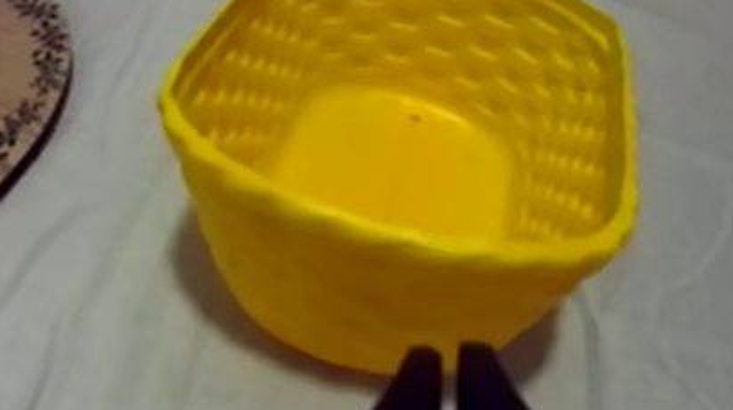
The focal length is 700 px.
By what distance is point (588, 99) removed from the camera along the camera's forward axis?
34.7 centimetres

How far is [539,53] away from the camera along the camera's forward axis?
371 mm

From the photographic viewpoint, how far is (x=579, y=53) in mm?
356

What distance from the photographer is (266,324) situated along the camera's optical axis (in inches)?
11.08

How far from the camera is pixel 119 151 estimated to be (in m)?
0.357

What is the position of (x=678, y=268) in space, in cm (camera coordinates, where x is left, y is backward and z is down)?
(-17.7, -37.0, 3.6)

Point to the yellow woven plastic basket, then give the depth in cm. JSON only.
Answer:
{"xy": [372, 286], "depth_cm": 22.9}

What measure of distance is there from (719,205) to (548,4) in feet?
0.601

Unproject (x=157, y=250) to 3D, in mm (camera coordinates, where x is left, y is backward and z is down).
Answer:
(99, -319, 21)

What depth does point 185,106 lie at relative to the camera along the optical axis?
25.6 cm

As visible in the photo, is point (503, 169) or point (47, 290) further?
point (503, 169)

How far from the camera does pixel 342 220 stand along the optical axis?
0.210m

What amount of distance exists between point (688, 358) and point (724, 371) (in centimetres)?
2.3

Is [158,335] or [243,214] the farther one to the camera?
[158,335]

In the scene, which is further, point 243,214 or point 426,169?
point 426,169

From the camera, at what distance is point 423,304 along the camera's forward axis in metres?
0.233

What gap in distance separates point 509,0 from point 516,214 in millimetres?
118

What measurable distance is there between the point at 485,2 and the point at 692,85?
0.247m
